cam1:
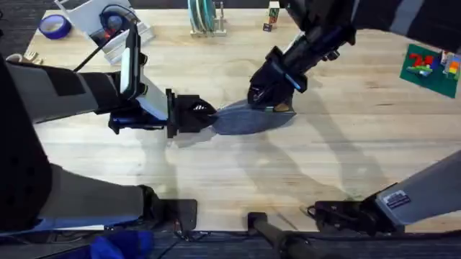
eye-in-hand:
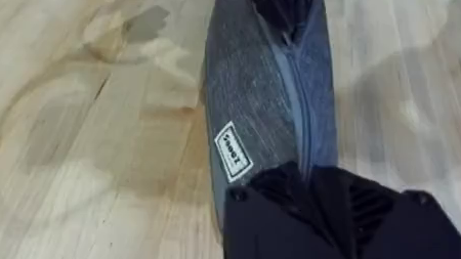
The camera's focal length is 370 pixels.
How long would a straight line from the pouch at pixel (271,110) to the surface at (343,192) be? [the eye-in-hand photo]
8.7 cm

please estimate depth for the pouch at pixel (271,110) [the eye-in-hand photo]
21.5 cm

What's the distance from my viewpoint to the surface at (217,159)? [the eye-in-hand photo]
24.0 cm

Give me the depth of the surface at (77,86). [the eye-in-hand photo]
34.0 cm

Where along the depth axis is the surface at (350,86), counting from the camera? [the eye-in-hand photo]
35.1 cm

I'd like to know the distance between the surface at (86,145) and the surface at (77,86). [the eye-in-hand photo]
7.2 cm

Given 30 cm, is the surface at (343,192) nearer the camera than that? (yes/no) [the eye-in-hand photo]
Yes

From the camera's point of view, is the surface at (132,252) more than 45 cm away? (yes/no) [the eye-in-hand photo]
No

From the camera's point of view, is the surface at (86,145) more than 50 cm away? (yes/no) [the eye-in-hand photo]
No

